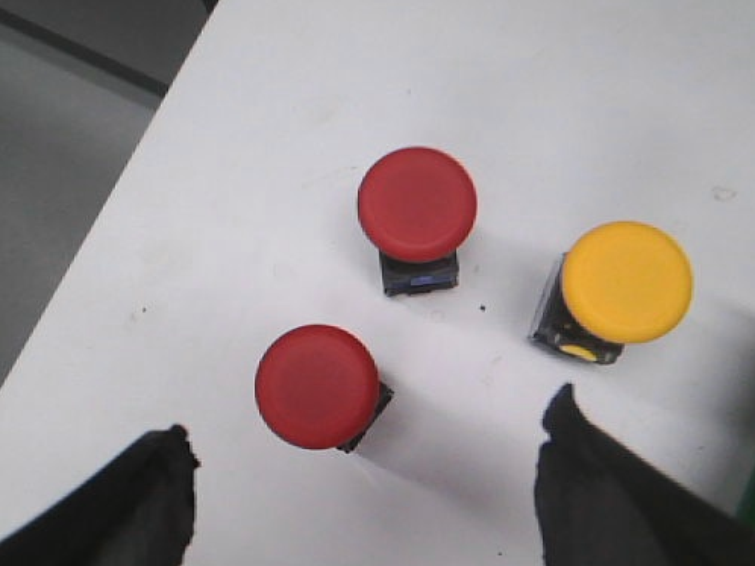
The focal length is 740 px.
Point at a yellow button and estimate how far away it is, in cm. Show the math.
Location: (626, 275)
Endpoints: (561, 282), (692, 282)
Size in the image = 692 − 561 = 131 px
Real size ≈ 3.8 cm
Distance from the camera = focal length × real size / size in the image = 740 × 3.8 / 131 = 21.5 cm
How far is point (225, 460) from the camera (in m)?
0.298
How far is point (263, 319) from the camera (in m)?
0.307
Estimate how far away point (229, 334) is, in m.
0.307
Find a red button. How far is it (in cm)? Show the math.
Location: (317, 381)
Endpoints: (255, 386), (378, 386)
Size in the image = 378 − 255 = 123 px
Real size ≈ 3.8 cm
Distance from the camera = focal length × real size / size in the image = 740 × 3.8 / 123 = 22.9 cm
